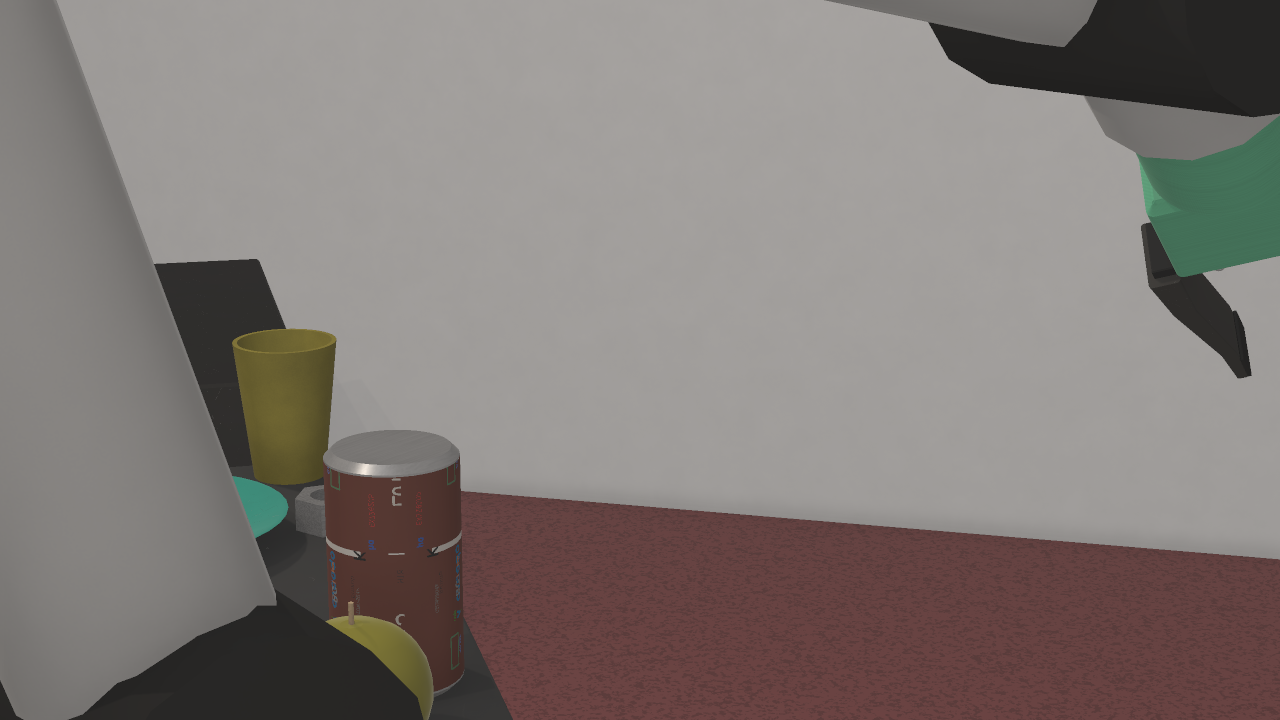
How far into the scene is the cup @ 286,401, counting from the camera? about 1.27 m
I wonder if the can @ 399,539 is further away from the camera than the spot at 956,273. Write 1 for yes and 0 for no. 0
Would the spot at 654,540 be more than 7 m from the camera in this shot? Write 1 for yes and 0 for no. 0
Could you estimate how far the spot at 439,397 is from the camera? about 3.83 m
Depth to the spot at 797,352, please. about 3.64 m
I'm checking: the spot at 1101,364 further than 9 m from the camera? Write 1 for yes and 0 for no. 0
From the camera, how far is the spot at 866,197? about 3.53 m
